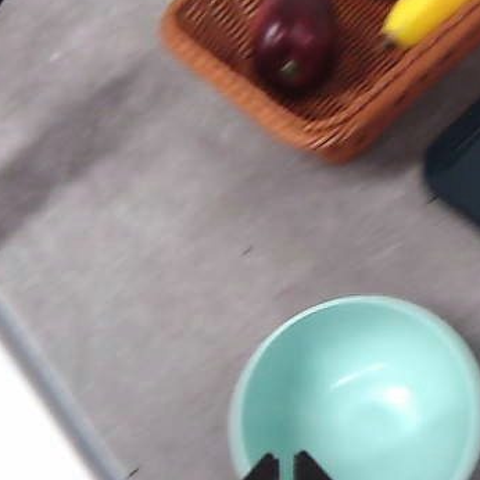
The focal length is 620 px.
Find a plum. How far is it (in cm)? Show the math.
Position in the image: (292, 35)
Endpoints: (251, 45), (337, 45)
Size in pixels = 337 - 251 = 86 px
Physical size ≈ 5.7 cm
Distance = focal length × physical size / size in pixels = 620 × 5.7 / 86 = 41.1 cm
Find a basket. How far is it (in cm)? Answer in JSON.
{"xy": [357, 129], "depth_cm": 36.1}
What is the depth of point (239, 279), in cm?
41.3
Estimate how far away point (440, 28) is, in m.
0.366
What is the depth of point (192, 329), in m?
0.407
